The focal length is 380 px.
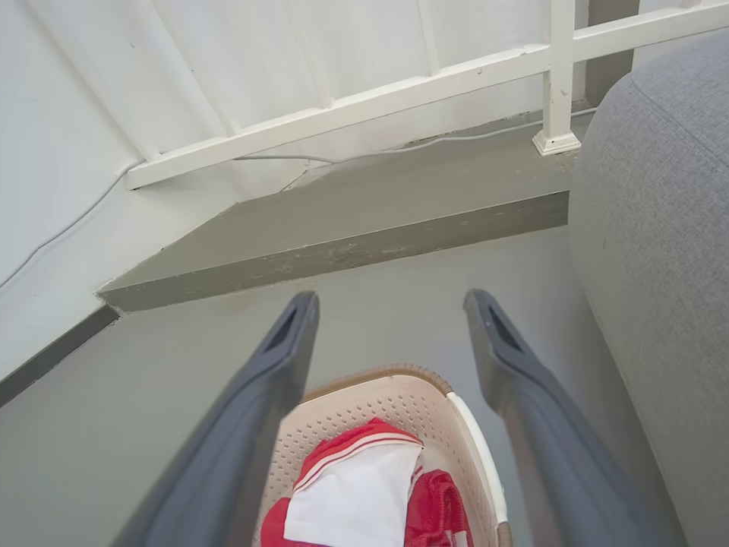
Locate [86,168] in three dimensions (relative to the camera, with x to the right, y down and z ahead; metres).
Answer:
(-0.538, -0.203, 0.721)

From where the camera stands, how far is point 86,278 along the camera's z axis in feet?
2.627

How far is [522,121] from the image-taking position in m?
0.768

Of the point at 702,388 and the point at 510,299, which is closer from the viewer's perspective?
the point at 702,388

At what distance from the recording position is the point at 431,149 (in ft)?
2.653

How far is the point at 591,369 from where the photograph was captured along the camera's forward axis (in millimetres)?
437

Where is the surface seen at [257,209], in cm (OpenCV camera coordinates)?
(-24.7, -14.9, 87.2)

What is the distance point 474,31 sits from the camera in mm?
747

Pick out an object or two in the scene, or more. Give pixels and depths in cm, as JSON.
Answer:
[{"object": "raised step", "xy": [363, 213], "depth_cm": 71.8}]

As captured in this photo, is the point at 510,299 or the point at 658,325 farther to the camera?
the point at 510,299

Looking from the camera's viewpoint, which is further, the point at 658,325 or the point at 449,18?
the point at 449,18

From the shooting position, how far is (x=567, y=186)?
58.3 centimetres

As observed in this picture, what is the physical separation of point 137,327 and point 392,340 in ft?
1.958

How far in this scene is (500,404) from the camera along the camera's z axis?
83 mm

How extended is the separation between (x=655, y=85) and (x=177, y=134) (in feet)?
2.684

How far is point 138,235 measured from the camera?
0.832m

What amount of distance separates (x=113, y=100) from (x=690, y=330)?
878mm

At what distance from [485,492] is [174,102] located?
86.1 cm
